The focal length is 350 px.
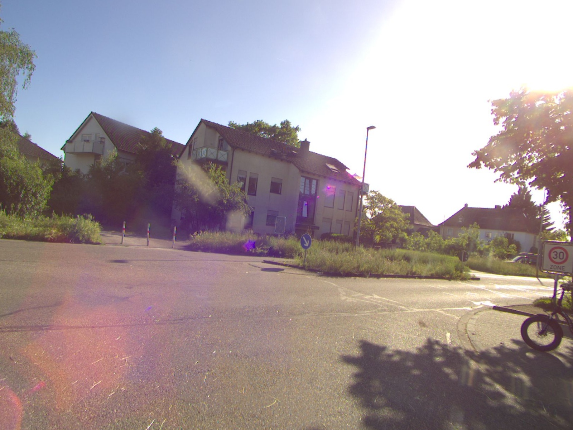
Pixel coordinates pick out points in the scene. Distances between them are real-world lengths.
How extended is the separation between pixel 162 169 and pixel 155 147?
3.02 meters

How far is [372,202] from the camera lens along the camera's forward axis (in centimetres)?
3490

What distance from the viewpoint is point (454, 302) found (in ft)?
35.1

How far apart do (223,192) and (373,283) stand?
1352 cm

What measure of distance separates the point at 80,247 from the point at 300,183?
820 inches

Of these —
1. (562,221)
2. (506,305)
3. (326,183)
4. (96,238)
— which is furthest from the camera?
(326,183)

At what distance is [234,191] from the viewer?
24699mm

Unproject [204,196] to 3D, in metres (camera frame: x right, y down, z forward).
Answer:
(-5.18, -1.13, 22.29)

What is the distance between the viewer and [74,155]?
130 feet

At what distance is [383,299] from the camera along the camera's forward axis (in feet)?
31.0

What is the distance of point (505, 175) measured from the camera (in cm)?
1241

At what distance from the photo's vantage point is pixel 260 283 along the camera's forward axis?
9.12m

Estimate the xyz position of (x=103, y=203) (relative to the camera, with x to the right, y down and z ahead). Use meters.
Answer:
(-12.60, -0.77, 24.04)

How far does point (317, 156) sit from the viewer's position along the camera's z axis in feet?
125

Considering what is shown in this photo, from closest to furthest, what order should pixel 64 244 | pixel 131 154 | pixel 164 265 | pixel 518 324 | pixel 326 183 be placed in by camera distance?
pixel 518 324, pixel 164 265, pixel 64 244, pixel 326 183, pixel 131 154

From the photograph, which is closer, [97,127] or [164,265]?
[164,265]

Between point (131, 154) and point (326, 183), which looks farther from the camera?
point (131, 154)

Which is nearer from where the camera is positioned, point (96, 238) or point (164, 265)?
point (164, 265)

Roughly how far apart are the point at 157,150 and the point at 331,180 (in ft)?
58.2

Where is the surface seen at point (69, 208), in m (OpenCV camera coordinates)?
(-15.94, -0.46, 25.61)

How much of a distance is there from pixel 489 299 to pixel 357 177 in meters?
26.7

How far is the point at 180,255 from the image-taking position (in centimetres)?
1366

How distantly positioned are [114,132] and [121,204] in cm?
1952
